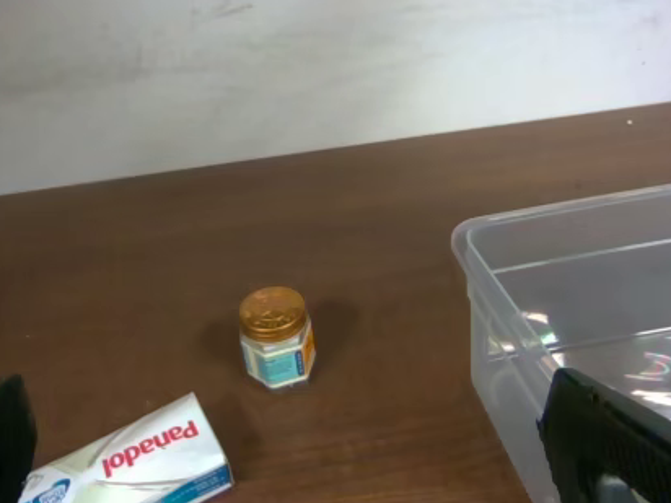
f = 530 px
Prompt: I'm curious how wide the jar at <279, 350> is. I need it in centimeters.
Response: 4.3 centimeters

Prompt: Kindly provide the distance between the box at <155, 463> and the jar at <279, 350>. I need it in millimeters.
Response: 88 millimeters

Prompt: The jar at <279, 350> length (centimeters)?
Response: 6.0 centimeters

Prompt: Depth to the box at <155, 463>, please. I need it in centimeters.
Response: 25.9 centimeters

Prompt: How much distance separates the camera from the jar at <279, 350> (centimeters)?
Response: 30.8 centimeters

